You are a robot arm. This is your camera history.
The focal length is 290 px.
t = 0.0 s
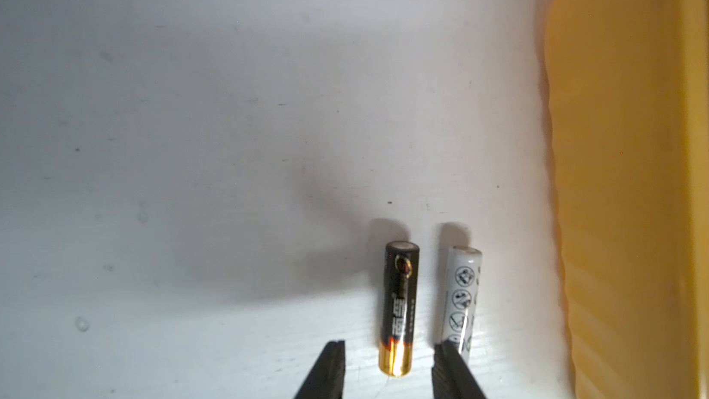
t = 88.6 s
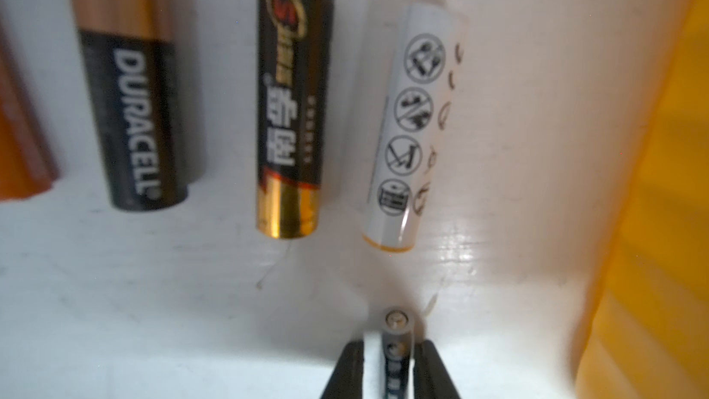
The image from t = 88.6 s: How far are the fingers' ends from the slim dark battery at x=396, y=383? 9 millimetres.
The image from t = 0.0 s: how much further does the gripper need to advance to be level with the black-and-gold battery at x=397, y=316 19 millimetres.
